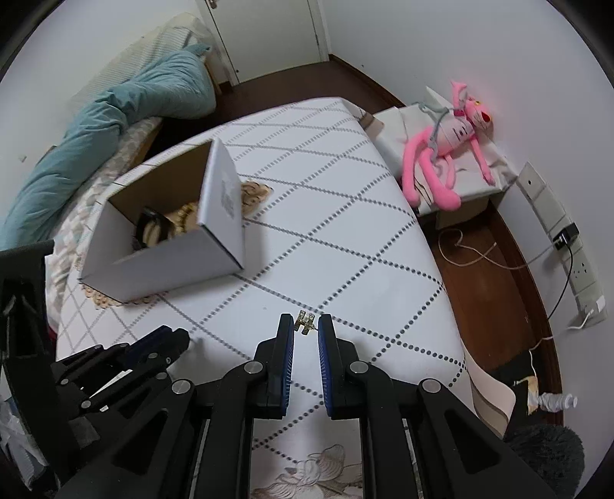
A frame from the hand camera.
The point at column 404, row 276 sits 17.6cm from the camera.
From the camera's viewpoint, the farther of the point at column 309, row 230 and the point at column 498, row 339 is the point at column 498, row 339.
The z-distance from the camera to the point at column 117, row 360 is 11.4cm.
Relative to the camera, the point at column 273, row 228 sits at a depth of 22.3cm.
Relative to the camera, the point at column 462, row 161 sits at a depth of 53.4cm.
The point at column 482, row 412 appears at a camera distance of 12.9cm.
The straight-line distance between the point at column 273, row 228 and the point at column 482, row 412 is 26.2cm.
